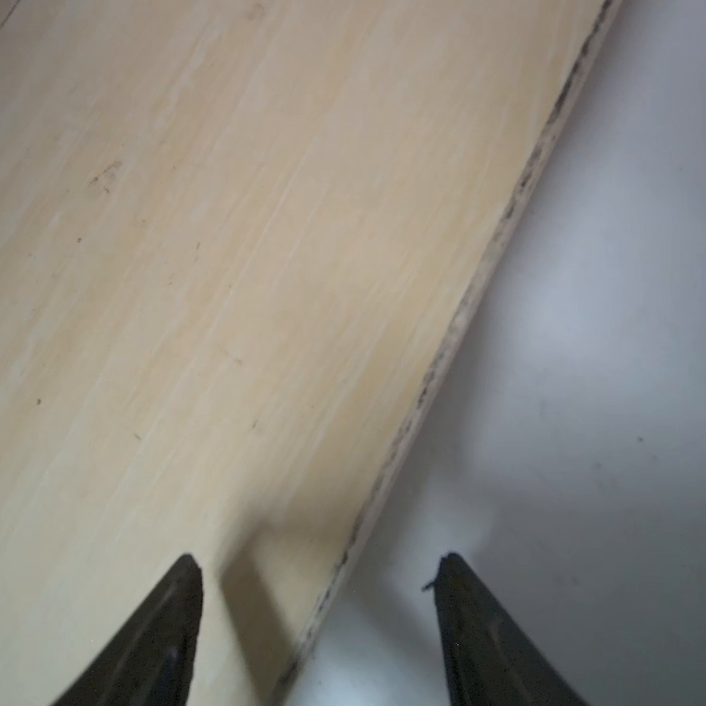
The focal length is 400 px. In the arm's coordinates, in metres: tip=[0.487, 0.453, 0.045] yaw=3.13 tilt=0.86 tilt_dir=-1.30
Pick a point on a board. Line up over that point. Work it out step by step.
Board: pixel (107, 342)
Spot straight below the gripper: (321, 574)
Offset right in the picture: about -0.073 m
Offset up in the picture: about 0.061 m
Picture right, in the arm's axes = (cos(yaw), sin(yaw)) = (cos(3.13), sin(3.13)) = (-1.000, 0.012)
Picture up, in the arm's axes = (-sin(yaw), cos(yaw)) = (-0.012, -1.000)
Move = offset right * picture right + offset up * picture up = -0.073 * (-1.000, 0.012) + 0.061 * (-0.012, -1.000) = (0.072, -0.062) m
Goal = tip + move = (0.487, 0.453) + (0.072, -0.062) = (0.559, 0.391) m
Distance to move = sqrt(0.072^2 + (-0.062)^2) = 0.095 m
Lined up before moving (within 0.02 m)? 0.095 >= 0.02, so no
